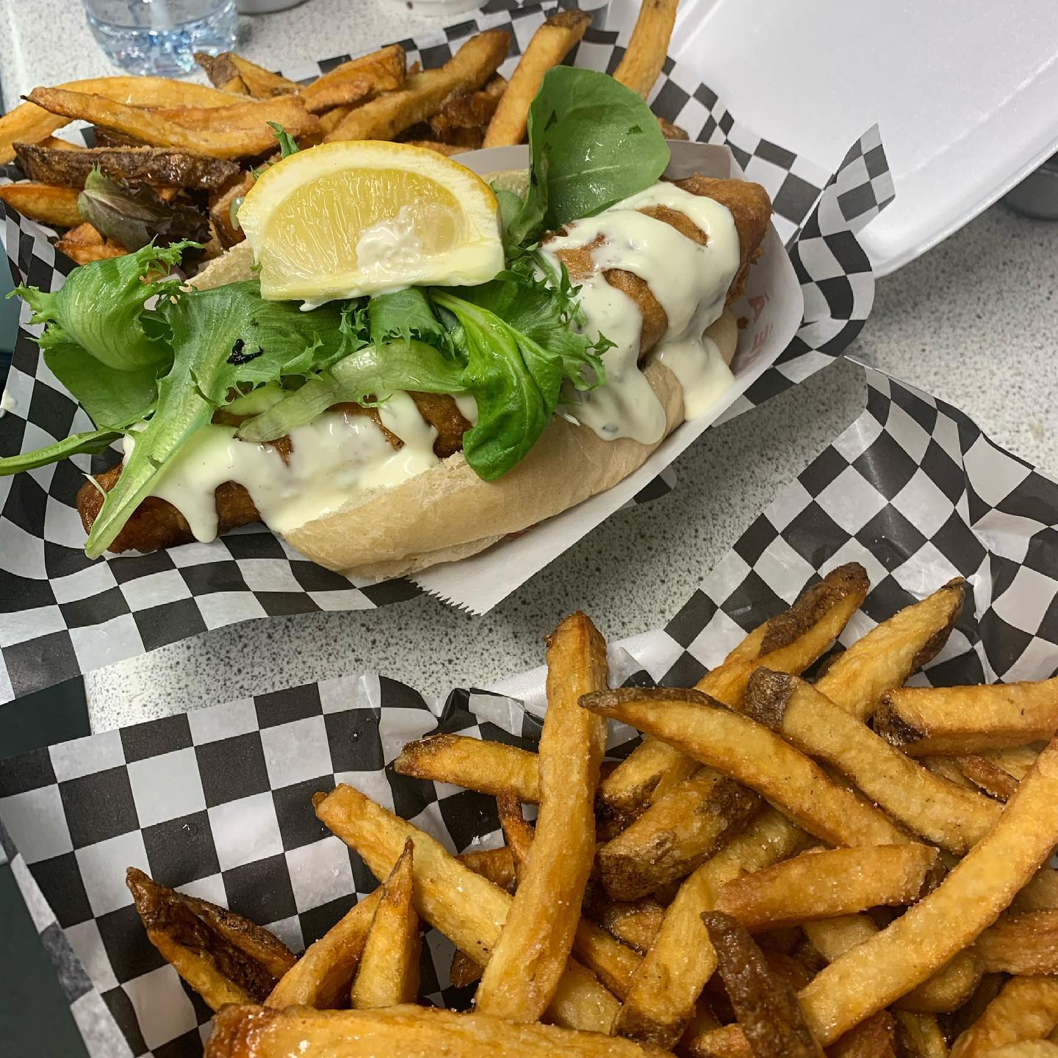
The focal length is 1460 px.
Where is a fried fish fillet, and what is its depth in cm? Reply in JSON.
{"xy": [442, 408], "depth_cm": 38.2}
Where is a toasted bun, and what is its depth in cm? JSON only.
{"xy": [457, 490], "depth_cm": 38.5}
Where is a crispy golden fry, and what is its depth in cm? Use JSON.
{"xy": [555, 835], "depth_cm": 31.2}
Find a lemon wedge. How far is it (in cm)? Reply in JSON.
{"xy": [370, 222], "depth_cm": 38.1}
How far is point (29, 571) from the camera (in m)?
0.382
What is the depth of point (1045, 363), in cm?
47.2
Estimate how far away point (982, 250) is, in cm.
50.1
